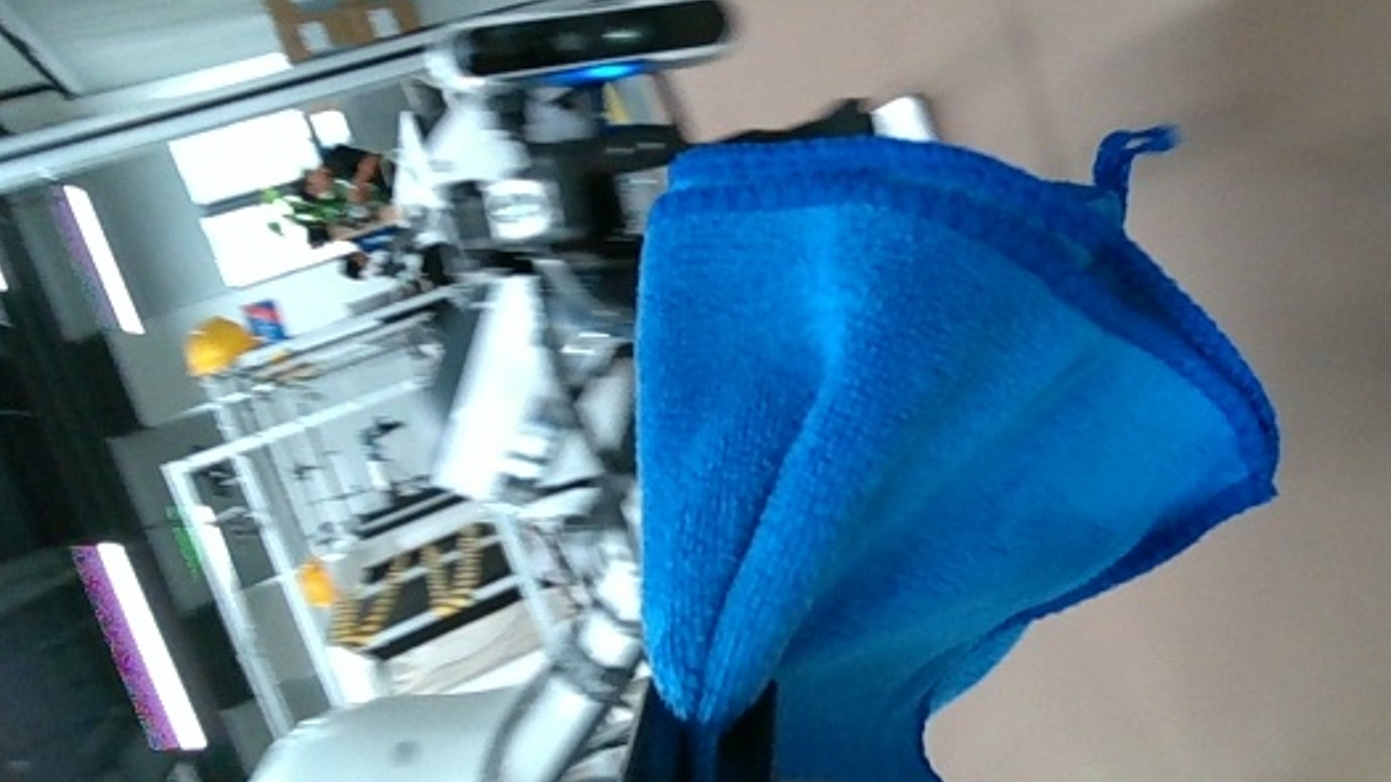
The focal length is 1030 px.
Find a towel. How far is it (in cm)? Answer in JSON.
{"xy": [939, 414], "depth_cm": 15.6}
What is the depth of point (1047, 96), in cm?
64.6
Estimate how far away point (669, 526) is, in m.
0.157
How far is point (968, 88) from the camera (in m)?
0.713
